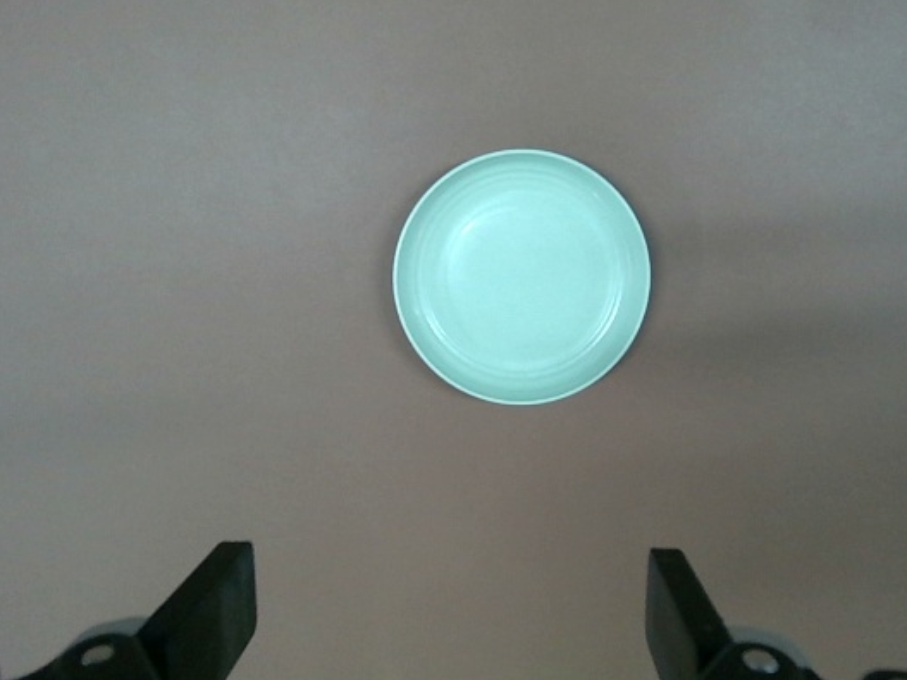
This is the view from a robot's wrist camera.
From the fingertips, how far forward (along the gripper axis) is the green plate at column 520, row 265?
15.1 inches
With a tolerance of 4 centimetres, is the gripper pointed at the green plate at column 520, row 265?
No
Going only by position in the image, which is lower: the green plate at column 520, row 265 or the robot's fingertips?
The robot's fingertips
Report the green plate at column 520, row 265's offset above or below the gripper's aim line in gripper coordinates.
Up 3.1 inches
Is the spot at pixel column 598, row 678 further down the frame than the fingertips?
Yes
